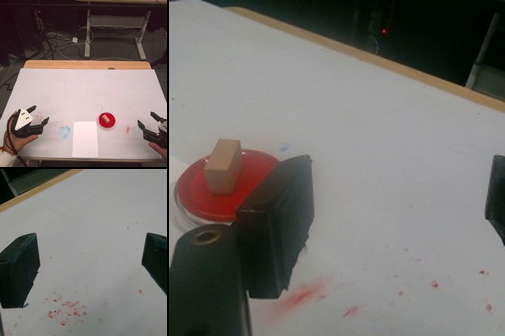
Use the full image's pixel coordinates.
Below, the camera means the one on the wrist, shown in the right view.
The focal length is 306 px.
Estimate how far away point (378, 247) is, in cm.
21.9
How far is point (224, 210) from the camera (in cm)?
20.0
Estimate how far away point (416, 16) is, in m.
1.826
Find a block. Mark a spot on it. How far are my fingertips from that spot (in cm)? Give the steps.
Where the fingertips would meet: pixel (401, 185), depth ≈ 11.2 cm
Block: pixel (224, 165), depth ≈ 20.0 cm
Forward = object depth - fingertip depth = 20.0 - 11.2 = 8.8 cm
Right of the fingertips ≈ -11.0 cm
Down from the fingertips ≈ -0.8 cm
Total distance = √(forward² + right² + down²) = √(8.8² + (-11.0)² + (-0.8)²) = 14.1 cm
